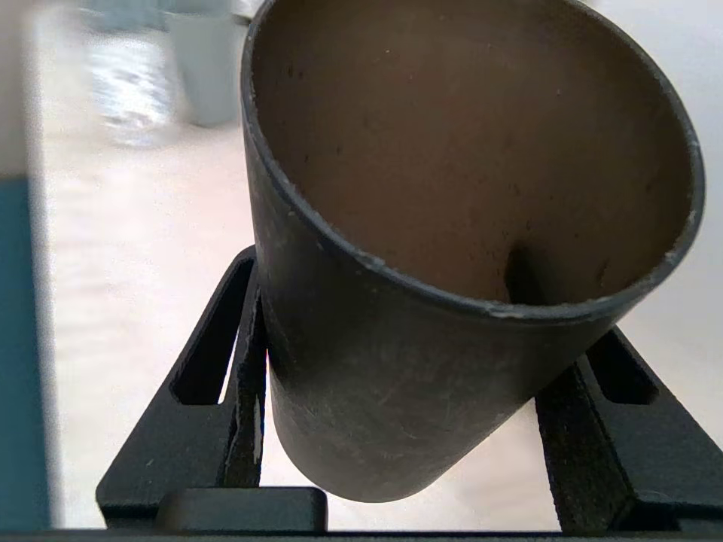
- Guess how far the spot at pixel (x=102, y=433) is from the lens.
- 10.6 inches.
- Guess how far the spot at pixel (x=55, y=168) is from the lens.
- 18.0 inches.
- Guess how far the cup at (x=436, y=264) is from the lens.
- 7.5 inches.
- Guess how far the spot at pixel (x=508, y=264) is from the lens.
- 6.5 inches.
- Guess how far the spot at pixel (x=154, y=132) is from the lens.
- 18.9 inches.
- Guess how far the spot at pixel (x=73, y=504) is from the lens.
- 9.6 inches.
